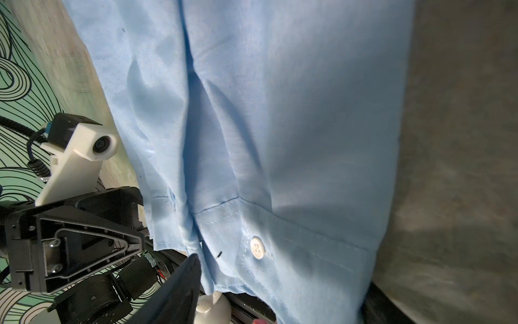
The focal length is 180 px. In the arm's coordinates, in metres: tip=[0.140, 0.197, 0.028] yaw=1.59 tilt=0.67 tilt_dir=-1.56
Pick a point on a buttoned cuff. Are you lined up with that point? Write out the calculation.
Buttoned cuff: pixel (280, 246)
Spot straight below the gripper: (271, 254)
Gap right in the image ≈ 0.005 m
Gap up in the image ≈ 0.009 m
Image right, in the arm's axes = (cos(yaw), sin(yaw)) = (cos(1.59), sin(1.59)) = (-0.019, 1.000)
Image up, in the arm's axes = (-sin(yaw), cos(yaw)) = (-1.000, -0.019)
Move = gap right × image right + gap up × image up = 0.005 × (-0.019, 1.000) + 0.009 × (-1.000, -0.019) = (-0.009, 0.005) m
Goal = tip + move = (0.140, 0.197) + (-0.009, 0.005) = (0.131, 0.202) m
Length of the move = √((-0.009)² + 0.005²) = 0.010 m
Lined up (within 0.02 m)? 0.010 < 0.02, so yes
